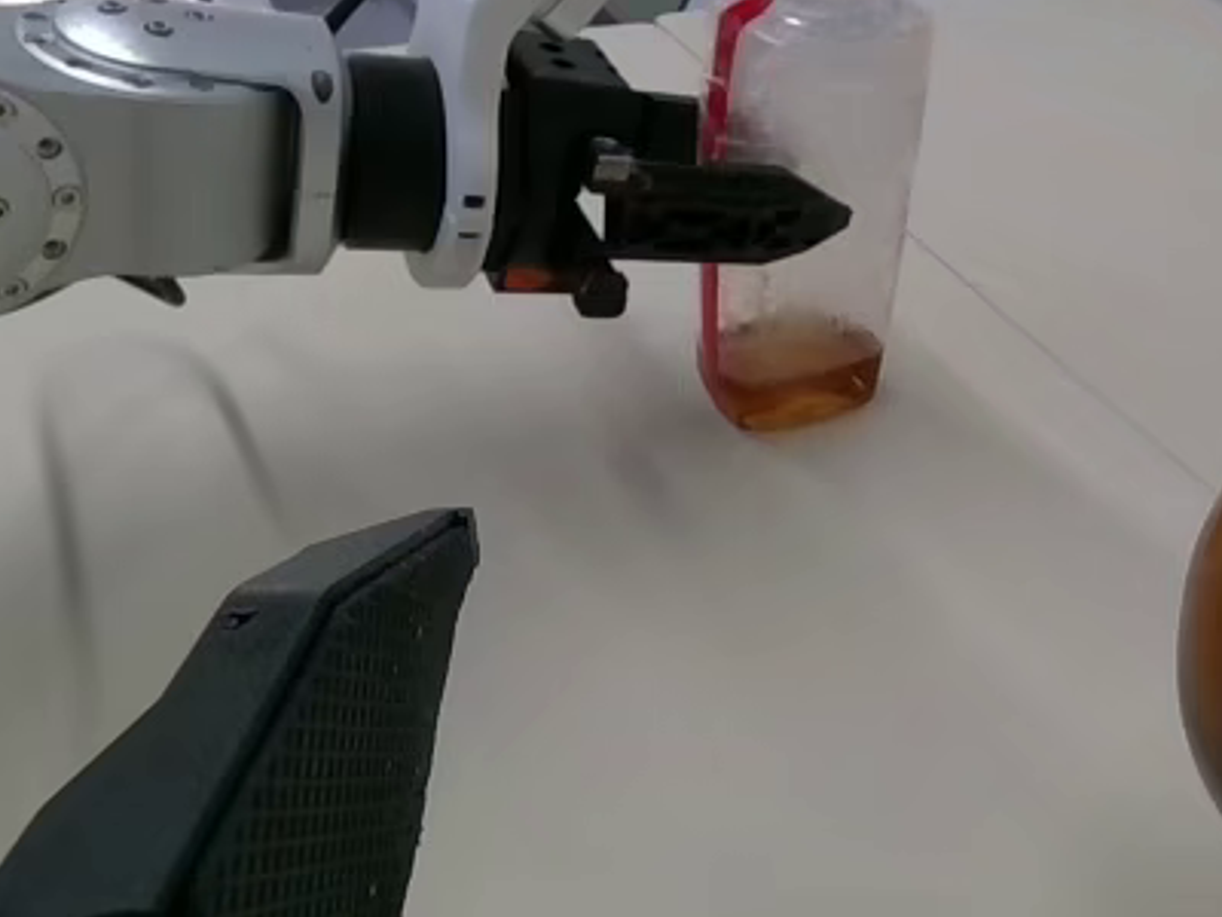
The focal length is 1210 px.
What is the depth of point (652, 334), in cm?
42.1
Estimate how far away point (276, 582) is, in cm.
8.1
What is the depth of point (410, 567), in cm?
8.7
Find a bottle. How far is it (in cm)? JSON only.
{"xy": [826, 50], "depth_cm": 31.3}
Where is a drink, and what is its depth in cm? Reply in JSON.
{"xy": [786, 374], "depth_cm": 37.5}
